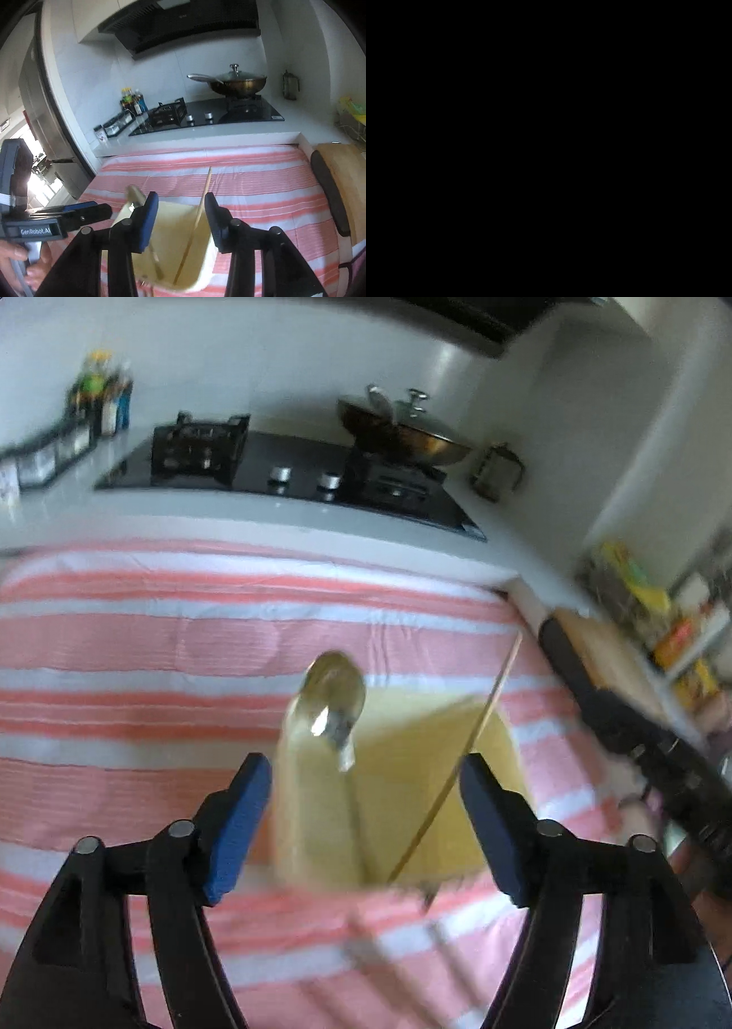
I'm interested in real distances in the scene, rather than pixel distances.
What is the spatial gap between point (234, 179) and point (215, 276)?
260 mm

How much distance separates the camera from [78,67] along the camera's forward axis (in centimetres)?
55.5

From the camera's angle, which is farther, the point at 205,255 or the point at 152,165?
the point at 152,165

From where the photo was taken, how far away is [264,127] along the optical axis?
0.444 metres

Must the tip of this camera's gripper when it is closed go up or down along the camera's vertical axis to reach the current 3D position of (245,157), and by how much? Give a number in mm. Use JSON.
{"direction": "up", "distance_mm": 38}

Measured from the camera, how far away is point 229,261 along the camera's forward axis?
0.671 feet

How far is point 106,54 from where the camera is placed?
0.743m

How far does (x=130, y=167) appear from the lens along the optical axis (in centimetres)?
55.4

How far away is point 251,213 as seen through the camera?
27.4cm

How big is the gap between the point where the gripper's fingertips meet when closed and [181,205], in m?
0.091

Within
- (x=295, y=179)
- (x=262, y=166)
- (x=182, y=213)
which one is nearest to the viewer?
(x=182, y=213)

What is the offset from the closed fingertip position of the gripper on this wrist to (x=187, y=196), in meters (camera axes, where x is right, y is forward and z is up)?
(0.016, 0.242, -0.069)

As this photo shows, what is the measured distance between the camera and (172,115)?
762 mm

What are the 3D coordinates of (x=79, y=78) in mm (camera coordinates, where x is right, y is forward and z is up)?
(-614, 586, 483)

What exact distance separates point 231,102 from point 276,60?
1.850 feet

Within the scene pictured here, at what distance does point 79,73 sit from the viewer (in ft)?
1.899

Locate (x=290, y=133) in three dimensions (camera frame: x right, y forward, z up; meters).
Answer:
(0.389, 0.381, 0.088)

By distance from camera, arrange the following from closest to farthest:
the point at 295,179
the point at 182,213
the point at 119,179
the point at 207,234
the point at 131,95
the point at 207,234 < the point at 182,213 < the point at 295,179 < the point at 119,179 < the point at 131,95

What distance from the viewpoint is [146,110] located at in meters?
1.080

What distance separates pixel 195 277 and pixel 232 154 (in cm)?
39.9

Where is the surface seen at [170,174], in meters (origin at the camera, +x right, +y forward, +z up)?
(-0.036, 0.463, -0.055)

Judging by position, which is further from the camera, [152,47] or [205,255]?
[152,47]

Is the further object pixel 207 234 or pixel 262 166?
pixel 262 166

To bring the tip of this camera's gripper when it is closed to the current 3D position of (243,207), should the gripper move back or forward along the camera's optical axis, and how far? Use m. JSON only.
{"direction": "forward", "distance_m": 0.162}

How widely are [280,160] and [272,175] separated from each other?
7.4 cm

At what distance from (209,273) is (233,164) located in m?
0.325

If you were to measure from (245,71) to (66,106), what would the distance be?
1.116 metres
